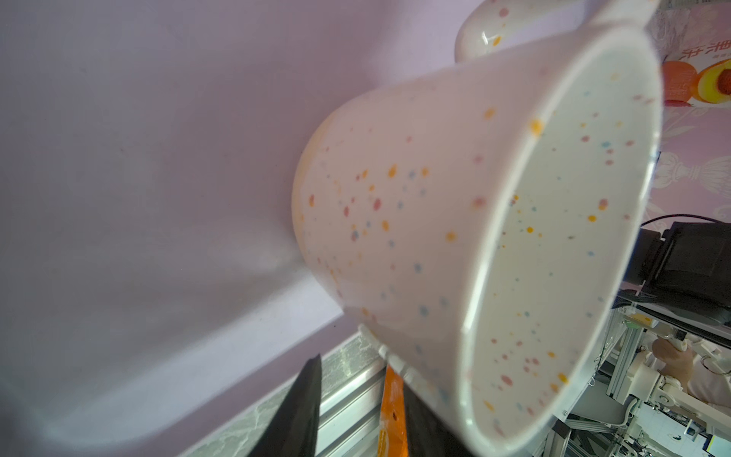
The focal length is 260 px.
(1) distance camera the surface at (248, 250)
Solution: 4.3 inches
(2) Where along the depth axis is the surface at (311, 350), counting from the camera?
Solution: 5.3 inches
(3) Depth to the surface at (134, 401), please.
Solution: 4.0 inches
